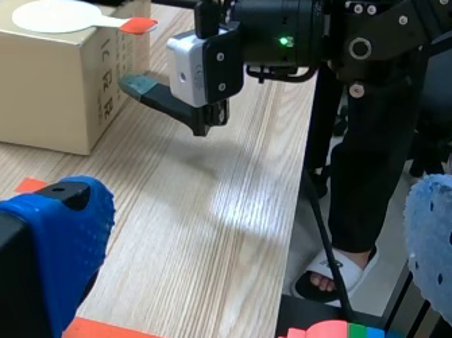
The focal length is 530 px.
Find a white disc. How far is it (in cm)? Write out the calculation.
Pixel: (43, 16)
Opposite edges: (12, 16), (100, 16)
Apparent size = 100 - 12 = 88 px
Real size: about 6.8 cm
Depth = focal length * real size / apparent size = 530 * 6.8 / 88 = 41.0 cm
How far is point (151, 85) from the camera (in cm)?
44.4
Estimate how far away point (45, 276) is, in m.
0.102
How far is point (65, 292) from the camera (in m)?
0.109
